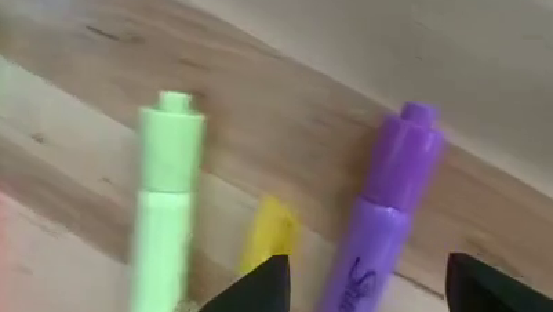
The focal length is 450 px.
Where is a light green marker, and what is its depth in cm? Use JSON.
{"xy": [174, 123], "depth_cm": 13.2}
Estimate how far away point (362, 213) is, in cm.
12.7
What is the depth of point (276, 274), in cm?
9.3
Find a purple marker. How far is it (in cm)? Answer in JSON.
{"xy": [407, 152], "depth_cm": 12.2}
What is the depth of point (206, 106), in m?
0.142
